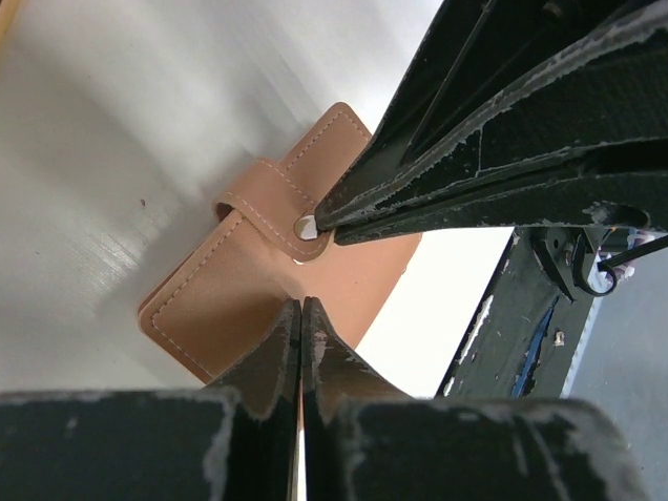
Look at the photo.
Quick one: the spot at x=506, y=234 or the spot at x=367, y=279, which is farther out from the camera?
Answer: The spot at x=506, y=234.
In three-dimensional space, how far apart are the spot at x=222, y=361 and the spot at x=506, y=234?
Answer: ~20.7 centimeters.
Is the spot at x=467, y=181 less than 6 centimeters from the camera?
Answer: No.
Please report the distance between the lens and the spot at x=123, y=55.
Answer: ~13.5 centimeters.
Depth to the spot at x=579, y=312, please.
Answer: ~34.3 centimeters.
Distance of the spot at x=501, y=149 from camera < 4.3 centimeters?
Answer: No.
